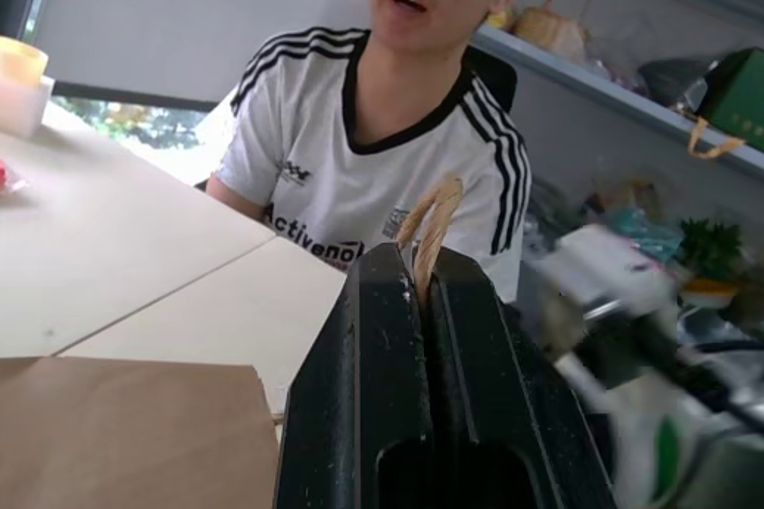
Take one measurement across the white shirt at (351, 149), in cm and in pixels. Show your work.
True span ≈ 40.8 cm
Opposite edges: (236, 126), (530, 185)
Apparent span = √((530 - 236)² + (185 - 126)²) = 300 px
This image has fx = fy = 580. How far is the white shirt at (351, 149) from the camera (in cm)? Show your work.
Distance from the camera = focal length × true span / apparent span = 580 × 40.8 / 300 = 78.9 cm
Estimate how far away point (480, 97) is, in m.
0.761
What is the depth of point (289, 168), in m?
0.827
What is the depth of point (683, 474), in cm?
23.8
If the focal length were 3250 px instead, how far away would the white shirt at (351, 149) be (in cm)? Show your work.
Distance from the camera = focal length × true span / apparent span = 3250 × 40.8 / 300 = 442.0 cm
